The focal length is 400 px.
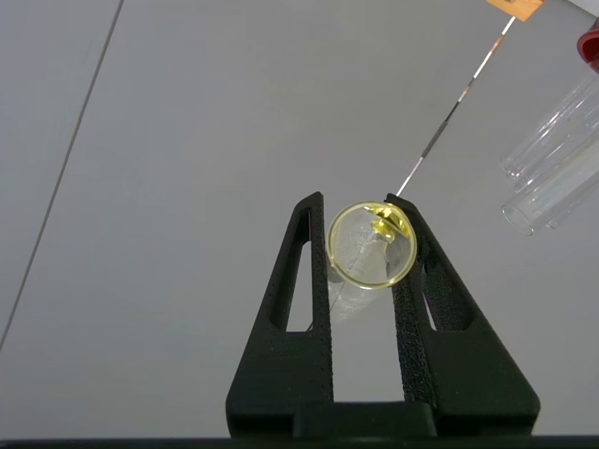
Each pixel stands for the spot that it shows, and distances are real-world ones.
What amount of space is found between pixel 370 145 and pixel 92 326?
19.06 inches

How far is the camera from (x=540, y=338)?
0.457 metres

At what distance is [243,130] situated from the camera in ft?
1.590

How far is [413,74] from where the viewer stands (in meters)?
0.421

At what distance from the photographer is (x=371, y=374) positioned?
0.523 m

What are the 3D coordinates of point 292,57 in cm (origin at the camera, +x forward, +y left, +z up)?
(44.9, 0.7, 18.7)

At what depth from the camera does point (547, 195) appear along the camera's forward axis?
0.170 m

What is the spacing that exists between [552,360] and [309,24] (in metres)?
0.480

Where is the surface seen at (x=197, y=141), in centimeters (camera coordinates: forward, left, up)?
(50.3, 12.5, 10.2)

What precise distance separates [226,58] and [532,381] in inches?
20.93

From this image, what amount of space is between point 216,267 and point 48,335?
0.314 meters

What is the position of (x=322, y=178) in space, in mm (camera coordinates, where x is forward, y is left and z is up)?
(476, -28, 54)

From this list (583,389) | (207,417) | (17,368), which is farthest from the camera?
(17,368)

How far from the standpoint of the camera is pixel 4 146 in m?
0.568

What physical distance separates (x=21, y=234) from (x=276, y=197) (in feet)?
1.281

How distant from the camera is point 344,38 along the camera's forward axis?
430 mm

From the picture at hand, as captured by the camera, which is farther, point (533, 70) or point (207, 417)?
point (207, 417)

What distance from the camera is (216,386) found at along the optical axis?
0.589 m

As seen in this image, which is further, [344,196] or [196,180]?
[196,180]

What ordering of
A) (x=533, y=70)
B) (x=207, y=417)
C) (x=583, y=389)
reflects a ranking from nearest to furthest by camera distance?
(x=533, y=70) → (x=583, y=389) → (x=207, y=417)

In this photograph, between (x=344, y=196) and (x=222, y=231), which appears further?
(x=222, y=231)

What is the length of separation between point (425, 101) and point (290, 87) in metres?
0.152

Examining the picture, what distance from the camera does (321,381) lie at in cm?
7.1
